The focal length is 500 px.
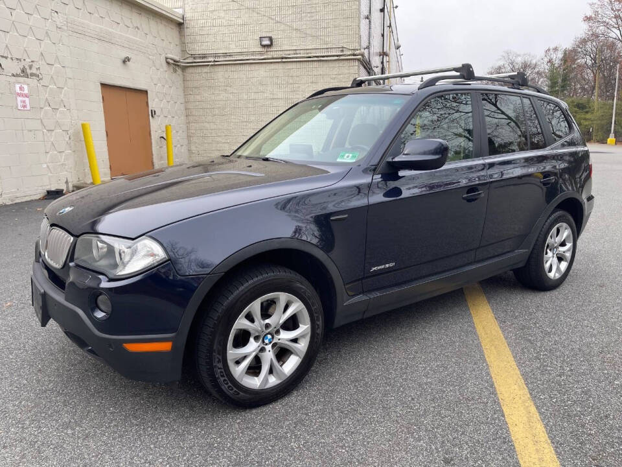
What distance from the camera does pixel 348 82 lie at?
13.3 meters

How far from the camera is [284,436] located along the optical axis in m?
2.37

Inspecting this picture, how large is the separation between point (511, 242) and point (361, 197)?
1.67 metres

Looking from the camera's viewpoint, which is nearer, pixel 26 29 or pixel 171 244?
pixel 171 244

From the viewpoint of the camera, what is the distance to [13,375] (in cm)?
290

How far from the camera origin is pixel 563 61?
211 ft

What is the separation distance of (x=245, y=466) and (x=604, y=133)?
55.4 m

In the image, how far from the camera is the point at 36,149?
379 inches

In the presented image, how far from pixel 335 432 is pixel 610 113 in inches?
2135

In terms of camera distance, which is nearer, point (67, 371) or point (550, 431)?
point (550, 431)

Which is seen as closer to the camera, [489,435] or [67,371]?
[489,435]

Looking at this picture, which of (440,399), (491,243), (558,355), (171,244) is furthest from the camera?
(491,243)

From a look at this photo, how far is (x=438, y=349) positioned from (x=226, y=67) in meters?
12.5

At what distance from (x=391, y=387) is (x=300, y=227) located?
1.04 meters

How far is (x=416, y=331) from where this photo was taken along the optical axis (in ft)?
11.6

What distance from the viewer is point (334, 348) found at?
327 cm

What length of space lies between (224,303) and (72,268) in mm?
745

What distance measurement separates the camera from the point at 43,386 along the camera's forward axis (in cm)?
279

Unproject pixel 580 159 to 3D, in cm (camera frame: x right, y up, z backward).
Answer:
(240, 66, -447)

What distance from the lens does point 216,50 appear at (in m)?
14.0

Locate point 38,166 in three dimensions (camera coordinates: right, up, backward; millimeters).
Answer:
(-5282, 1300, -9703)

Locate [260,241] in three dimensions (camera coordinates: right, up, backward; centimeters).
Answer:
(-25, -4, -244)

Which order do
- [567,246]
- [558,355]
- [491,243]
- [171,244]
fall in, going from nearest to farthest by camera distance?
[171,244] → [558,355] → [491,243] → [567,246]
